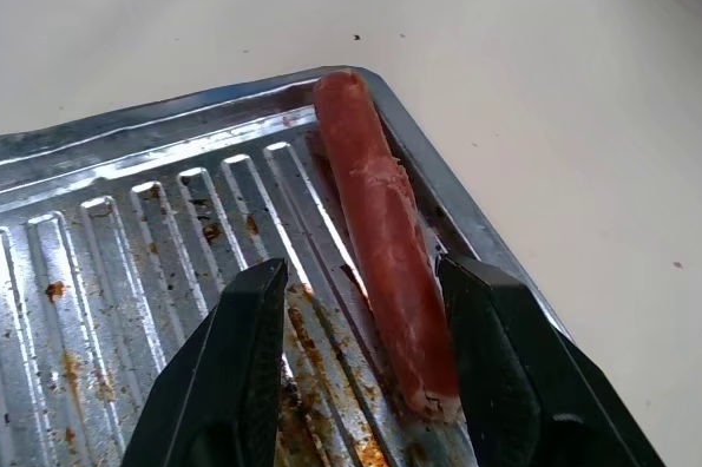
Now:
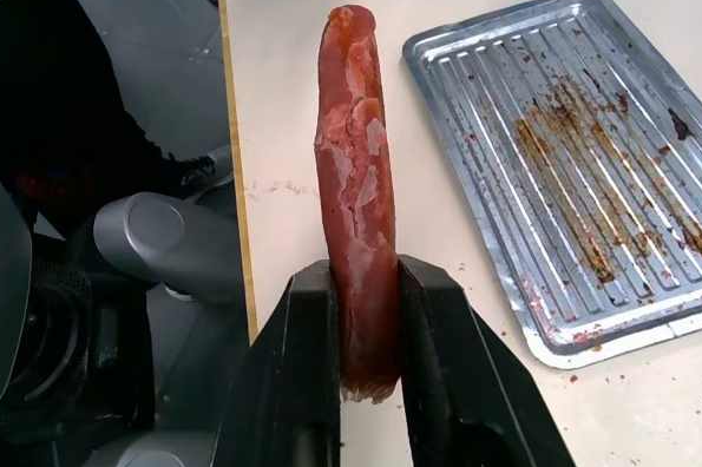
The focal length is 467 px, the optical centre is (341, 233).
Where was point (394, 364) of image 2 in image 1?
on the gripper
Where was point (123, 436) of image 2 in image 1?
out of view
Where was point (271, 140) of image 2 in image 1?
out of view
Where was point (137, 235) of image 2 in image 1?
out of view
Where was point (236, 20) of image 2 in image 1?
out of view
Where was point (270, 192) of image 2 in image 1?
out of view
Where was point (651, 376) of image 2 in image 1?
out of view
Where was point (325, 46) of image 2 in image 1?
moved
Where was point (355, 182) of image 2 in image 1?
moved
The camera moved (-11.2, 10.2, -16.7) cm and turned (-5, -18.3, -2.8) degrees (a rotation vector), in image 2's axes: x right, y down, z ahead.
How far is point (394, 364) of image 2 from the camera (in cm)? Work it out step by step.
Same point in image 1: it moves with the camera, so can't triangulate
Depth by eye ≈ 8.8 cm
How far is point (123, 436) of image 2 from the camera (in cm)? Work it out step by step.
Same point in image 1: out of view, so can't triangulate
Depth by eye ≈ 36.8 cm
